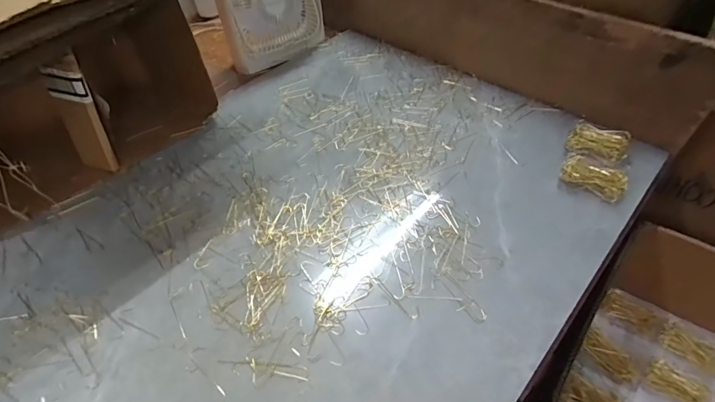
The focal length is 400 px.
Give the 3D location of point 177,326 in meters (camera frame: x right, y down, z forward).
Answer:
(-0.183, 0.128, 0.403)

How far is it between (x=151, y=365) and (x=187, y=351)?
0.036 m

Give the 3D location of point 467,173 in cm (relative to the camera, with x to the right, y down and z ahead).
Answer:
(14.8, -3.6, 53.1)

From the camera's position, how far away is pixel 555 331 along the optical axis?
384 mm

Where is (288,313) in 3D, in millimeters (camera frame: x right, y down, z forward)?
(-70, 115, 403)

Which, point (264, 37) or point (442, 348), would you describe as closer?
point (442, 348)

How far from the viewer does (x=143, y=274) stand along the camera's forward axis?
17.66 inches

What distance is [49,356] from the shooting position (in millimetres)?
389

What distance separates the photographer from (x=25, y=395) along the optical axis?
0.366m

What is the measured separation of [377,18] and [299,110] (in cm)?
27.9

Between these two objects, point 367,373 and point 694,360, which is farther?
point 694,360

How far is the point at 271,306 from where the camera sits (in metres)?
0.408

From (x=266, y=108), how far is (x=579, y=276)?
51.2 cm

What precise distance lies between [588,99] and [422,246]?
41.4cm

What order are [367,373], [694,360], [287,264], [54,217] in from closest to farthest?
[367,373]
[287,264]
[54,217]
[694,360]

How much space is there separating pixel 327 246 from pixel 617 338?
0.497m

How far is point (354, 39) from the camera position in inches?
32.19

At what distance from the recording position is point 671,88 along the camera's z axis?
0.487m

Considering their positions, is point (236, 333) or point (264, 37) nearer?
point (236, 333)

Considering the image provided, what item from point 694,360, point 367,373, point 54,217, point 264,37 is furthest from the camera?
point 264,37

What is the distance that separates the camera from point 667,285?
619mm

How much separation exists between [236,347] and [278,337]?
0.040 metres

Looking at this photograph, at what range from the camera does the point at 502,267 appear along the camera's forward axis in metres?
0.431
